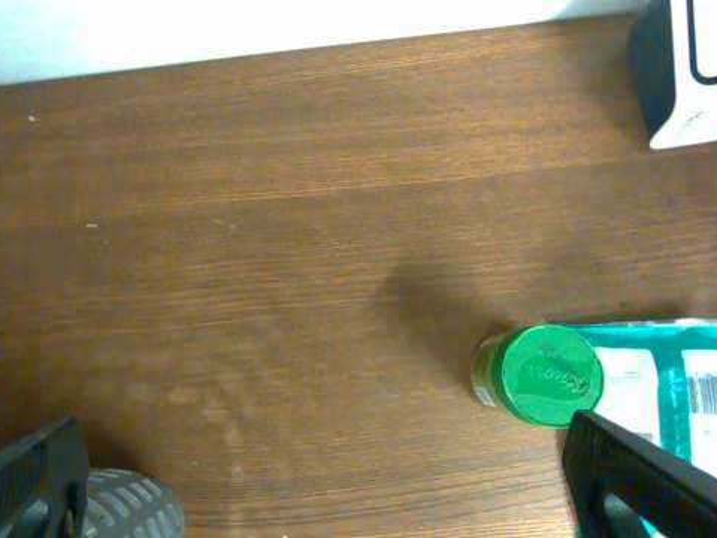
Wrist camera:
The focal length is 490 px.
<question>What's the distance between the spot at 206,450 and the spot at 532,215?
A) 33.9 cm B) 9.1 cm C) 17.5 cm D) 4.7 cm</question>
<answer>A) 33.9 cm</answer>
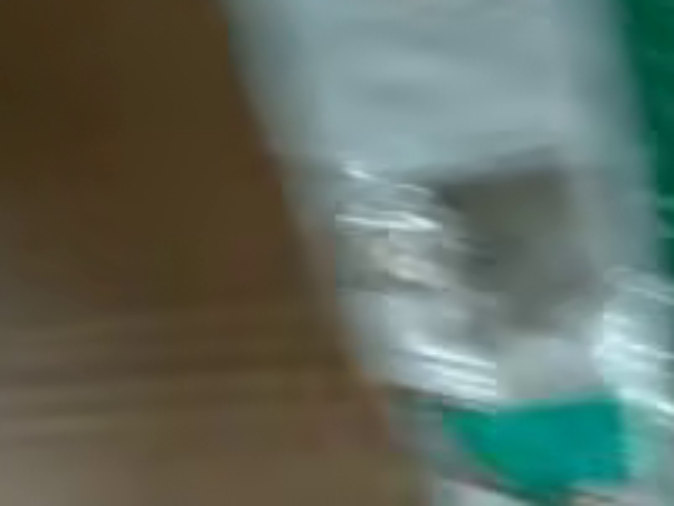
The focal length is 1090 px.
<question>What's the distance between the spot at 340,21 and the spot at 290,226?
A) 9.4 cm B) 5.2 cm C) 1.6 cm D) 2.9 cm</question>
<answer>A) 9.4 cm</answer>
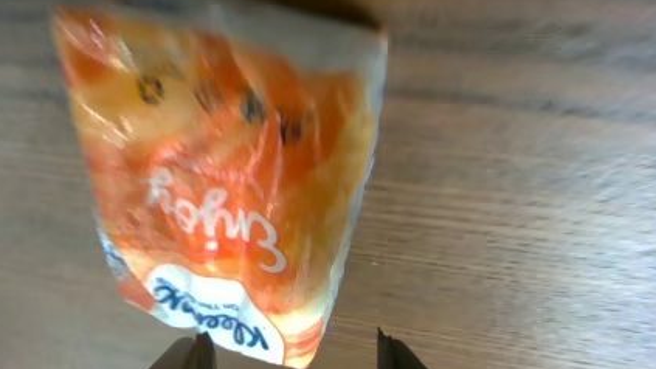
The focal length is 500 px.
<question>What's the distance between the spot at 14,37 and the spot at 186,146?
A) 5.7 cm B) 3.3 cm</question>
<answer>A) 5.7 cm</answer>
